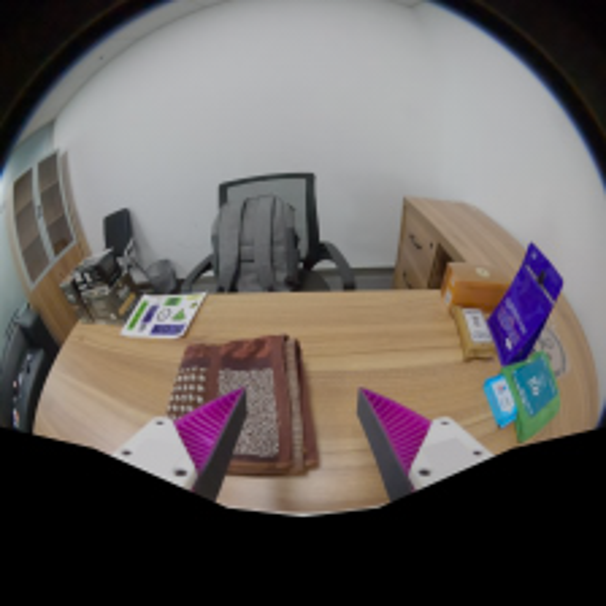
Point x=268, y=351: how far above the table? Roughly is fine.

~2 in.

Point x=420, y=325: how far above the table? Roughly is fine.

~0 in.

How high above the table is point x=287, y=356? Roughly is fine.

~2 in.

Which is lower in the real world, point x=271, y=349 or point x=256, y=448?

Point x=256, y=448.

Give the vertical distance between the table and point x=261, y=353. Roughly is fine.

~2 in.

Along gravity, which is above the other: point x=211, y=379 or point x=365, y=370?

Point x=211, y=379.

